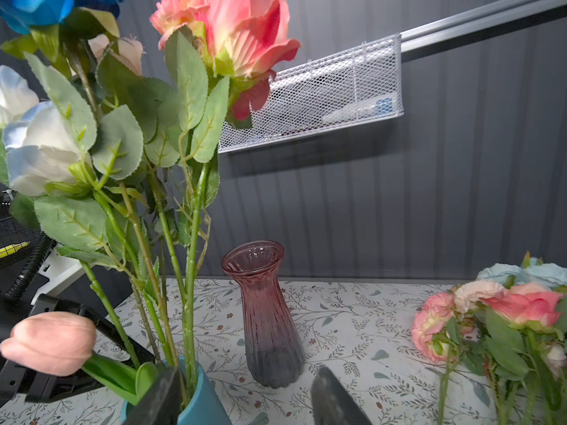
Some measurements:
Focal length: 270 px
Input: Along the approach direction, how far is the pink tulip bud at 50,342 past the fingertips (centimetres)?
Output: Around 6.7 centimetres to go.
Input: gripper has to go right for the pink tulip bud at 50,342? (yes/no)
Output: no
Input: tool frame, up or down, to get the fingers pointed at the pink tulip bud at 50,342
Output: The gripper should go down.
